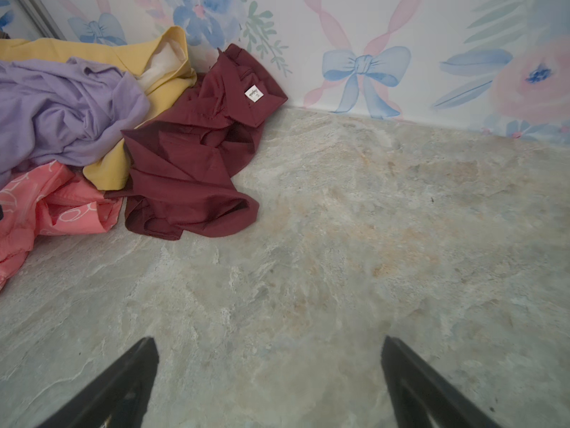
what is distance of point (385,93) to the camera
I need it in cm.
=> 45.7 cm.
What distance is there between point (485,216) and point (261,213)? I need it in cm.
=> 31.9 cm.
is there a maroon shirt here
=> Yes.
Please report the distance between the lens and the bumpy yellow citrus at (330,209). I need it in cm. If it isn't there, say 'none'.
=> none
